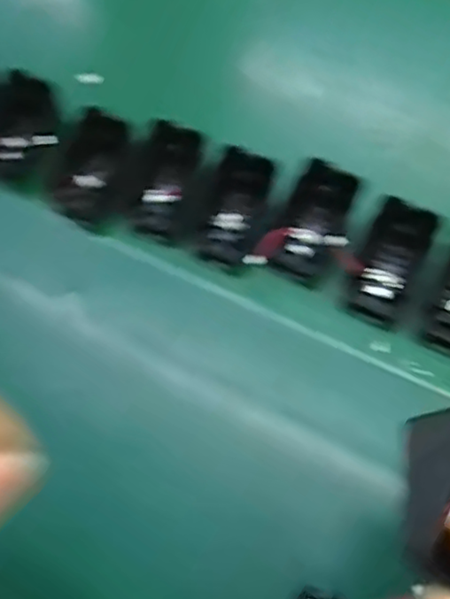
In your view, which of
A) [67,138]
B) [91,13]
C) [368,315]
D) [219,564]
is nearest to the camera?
[219,564]

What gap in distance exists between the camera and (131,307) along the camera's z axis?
0.41 metres

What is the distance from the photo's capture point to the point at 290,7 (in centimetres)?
100.6

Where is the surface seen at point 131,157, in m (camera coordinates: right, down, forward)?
(-0.062, -0.095, 0.447)

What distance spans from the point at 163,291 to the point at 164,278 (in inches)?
0.45

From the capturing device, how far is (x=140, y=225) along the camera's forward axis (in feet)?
1.49

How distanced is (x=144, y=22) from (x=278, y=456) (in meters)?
1.01

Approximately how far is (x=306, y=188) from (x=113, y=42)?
930 millimetres

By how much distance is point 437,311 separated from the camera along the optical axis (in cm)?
38.8

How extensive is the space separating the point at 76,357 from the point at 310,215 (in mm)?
173

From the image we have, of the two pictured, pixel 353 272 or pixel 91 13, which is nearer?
pixel 353 272

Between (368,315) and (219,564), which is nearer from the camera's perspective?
(219,564)

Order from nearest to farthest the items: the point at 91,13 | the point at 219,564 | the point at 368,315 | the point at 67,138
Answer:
the point at 219,564, the point at 368,315, the point at 67,138, the point at 91,13

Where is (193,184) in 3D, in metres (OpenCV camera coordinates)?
(-0.020, -0.076, 0.437)

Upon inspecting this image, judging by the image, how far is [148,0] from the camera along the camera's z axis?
3.829 ft

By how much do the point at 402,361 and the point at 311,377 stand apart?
5.6 cm

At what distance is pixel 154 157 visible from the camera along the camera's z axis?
1.456ft

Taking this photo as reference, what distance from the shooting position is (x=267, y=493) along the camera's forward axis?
0.39 metres

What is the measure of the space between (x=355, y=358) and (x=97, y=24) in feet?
3.27

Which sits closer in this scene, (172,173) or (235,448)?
(235,448)

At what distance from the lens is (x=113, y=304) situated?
417 mm

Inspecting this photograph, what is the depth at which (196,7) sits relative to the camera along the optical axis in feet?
4.02

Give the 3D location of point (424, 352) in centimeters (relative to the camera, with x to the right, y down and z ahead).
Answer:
(12.2, 3.2, 39.8)
